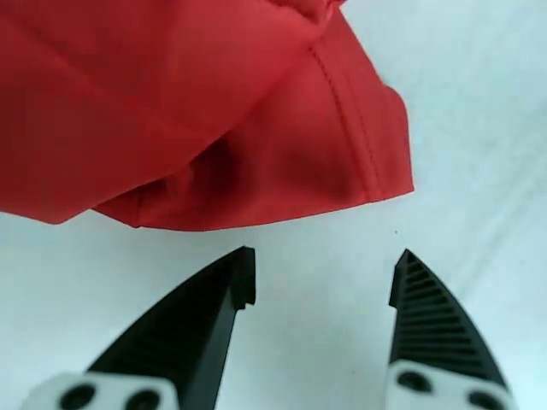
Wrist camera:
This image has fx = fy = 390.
The spot at (544,95) closer than 70 millimeters to the lens? No.
The spot at (174,103) closer than 50 millimeters to the lens? No.
The spot at (249,337) closer than 400 millimeters to the lens? Yes.
The spot at (107,202) closer than 290 millimeters to the lens? Yes.
The spot at (417,378) closer than 32 millimeters to the lens? No.
The spot at (53,177) closer than 79 millimeters to the lens? No.
